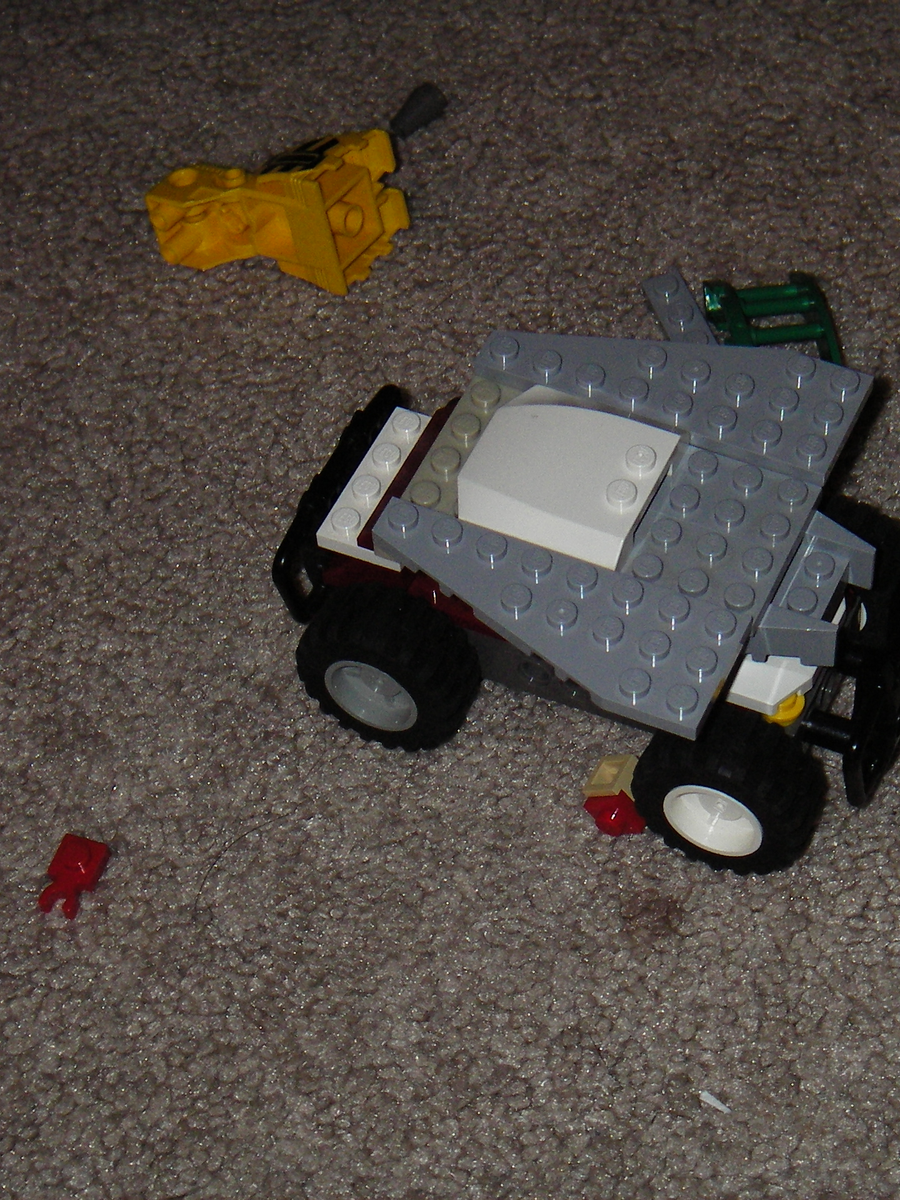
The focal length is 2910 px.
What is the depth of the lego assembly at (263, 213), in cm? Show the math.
Endpoints: (161, 253), (406, 200)
Actual size ≈ 4.9 cm
Size in pixels = √((406 - 161)² + (253 - 200)²) = 251 px
Depth = focal length × actual size / size in pixels = 2910 × 4.9 / 251 = 56.8 cm
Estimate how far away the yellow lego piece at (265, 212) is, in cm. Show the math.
Endpoints: (161, 252), (405, 199)
Actual size ≈ 4.9 cm
Size in pixels = √((405 - 161)² + (252 - 199)²) = 250 px
Depth = focal length × actual size / size in pixels = 2910 × 4.9 / 250 = 57.0 cm
